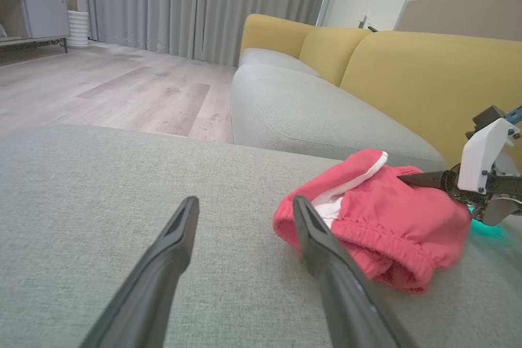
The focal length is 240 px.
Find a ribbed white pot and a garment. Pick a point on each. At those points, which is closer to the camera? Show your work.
Ribbed white pot: pixel (77, 17), depth ≈ 231.7 cm
Garment: pixel (397, 223), depth ≈ 16.3 cm
Compare the depths: 16.3 < 231.7
Answer: garment
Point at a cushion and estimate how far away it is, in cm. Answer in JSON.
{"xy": [296, 115], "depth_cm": 64.2}
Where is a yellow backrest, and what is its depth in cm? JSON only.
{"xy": [431, 78], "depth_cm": 81.0}
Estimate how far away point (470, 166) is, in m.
0.240
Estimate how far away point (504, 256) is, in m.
0.239
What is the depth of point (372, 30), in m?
1.651
